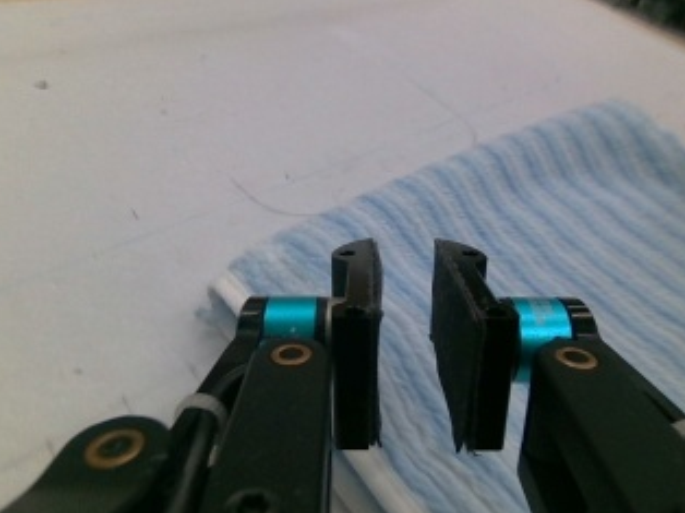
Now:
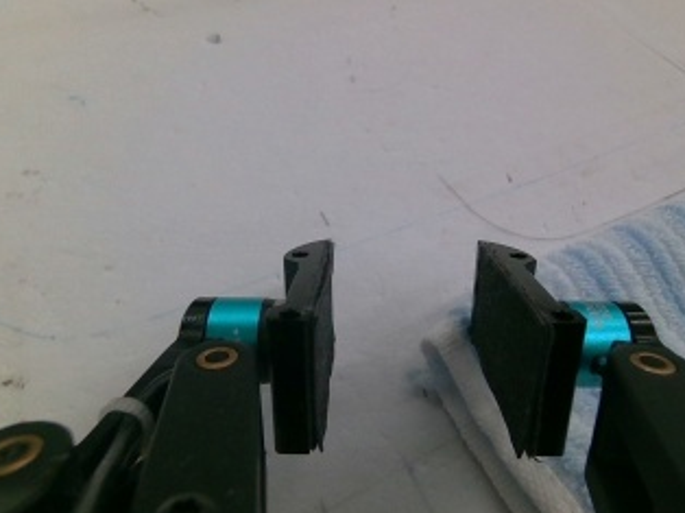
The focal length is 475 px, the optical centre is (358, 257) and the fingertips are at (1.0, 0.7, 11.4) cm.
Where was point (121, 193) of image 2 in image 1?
out of view
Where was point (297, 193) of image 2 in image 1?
[113, 198]
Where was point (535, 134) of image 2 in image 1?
[310, 143]
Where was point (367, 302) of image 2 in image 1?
[168, 268]
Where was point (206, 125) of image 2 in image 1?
[32, 153]
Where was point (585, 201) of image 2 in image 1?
[343, 188]
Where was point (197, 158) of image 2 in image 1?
[24, 178]
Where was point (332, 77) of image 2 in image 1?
[147, 111]
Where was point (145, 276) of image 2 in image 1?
out of view
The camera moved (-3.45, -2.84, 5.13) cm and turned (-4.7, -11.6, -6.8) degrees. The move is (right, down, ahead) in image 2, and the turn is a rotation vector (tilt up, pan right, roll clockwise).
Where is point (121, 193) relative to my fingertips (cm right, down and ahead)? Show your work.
Same point in image 1: out of view, so can't triangulate
Depth ≈ 13.8 cm
Right of the camera = (x − centre x) × depth ÷ focal length = (121 − 358) × 13.8 ÷ 475 = -6.9 cm
Down from the camera = (y − centre y) × depth ÷ focal length = (193 − 257) × 13.8 ÷ 475 = -1.9 cm
From the fingertips = (right, down, depth) − fingertips = (-6.9, -1.9, 13.8) − (1.0, 0.7, 11.4) = (-7.9, -2.6, 2.4) cm
If I closed now, would that point be between the fingertips? no
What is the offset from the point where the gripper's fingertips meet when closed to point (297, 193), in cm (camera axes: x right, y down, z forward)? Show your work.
Same point in image 1: (113, 198)
Lens distortion: small
Corrected for the turn = (113, 198) rotated by (4.7, 11.6, 6.8) degrees = (232, 142)
Disparity in x = 232 − 297 = -65 px
Pixels from centre = 232 − 358 = -126 px
Depth = (focal length × move right − pixels from centre × move ahead) ÷ disparity = (475 × (-3.45) − (-126) × 5.13) ÷ (-65) = (-1638.75 − (-646.38)) ÷ (-65) = -992.37 ÷ (-65) = 15.3 cm
Right of the camera = (x − centre x) × depth ÷ focal length = (297 − 358) × 15.3 ÷ 475 = -2.0 cm
Down from the camera = (y − centre y) × depth ÷ focal length = (193 − 257) × 15.3 ÷ 475 = -2.1 cm
From the fingertips = (right, down, depth) − fingertips = (-2.0, -2.1, 15.3) − (1.0, 0.7, 11.4) = (-3.0, -2.8, 3.9) cm
If I closed now, would that point be between the fingertips? no
